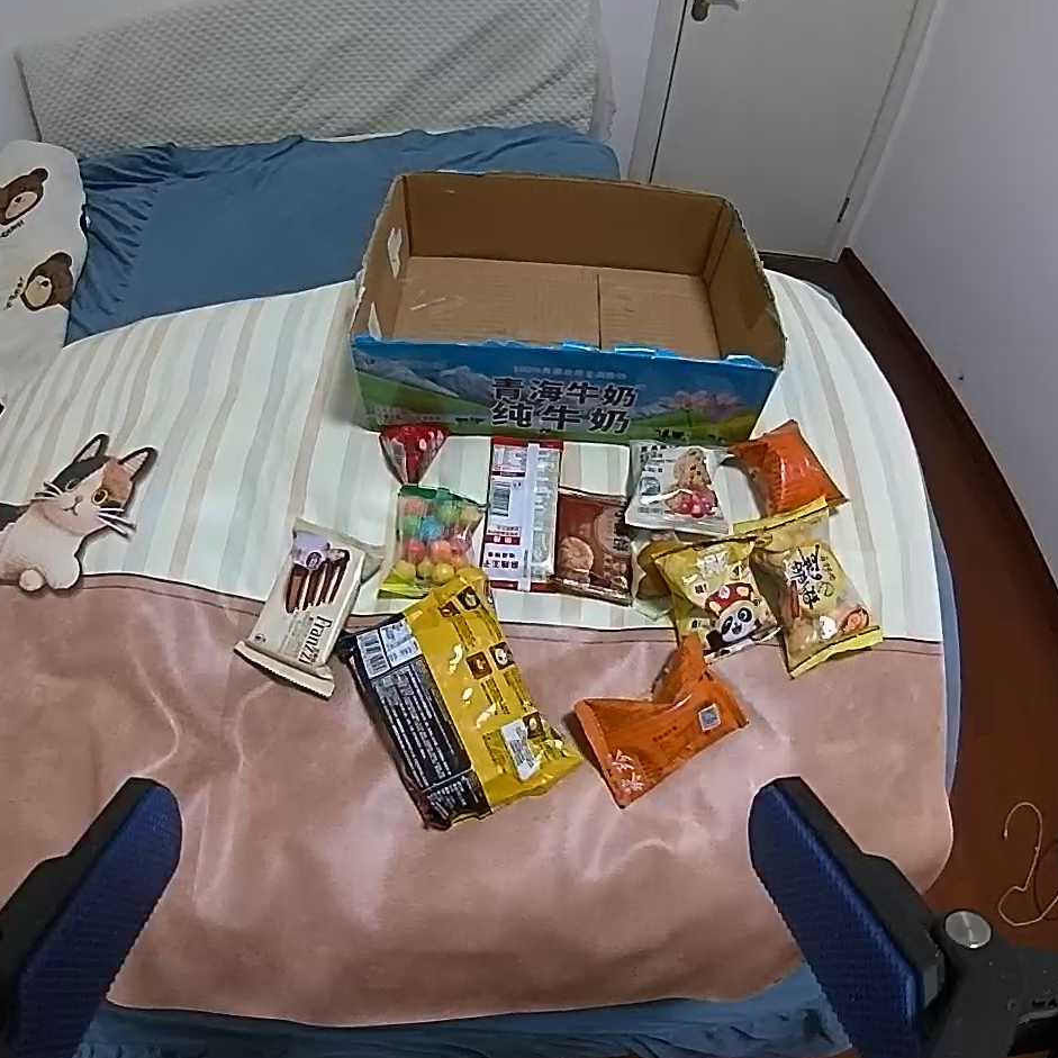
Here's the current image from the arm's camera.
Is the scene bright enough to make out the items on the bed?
Yes, the scene is lit well enough to see the items clearly.
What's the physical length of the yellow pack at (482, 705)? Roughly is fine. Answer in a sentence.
The overall length of the yellow pack at (482, 705) works out to 0.15 meters.
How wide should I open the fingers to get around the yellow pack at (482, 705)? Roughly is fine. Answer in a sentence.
The estimated width of the yellow pack at (482, 705) is 0.10 meters.
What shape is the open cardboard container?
It is a rectangular box with an open top.
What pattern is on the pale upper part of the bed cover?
Pastel stripes
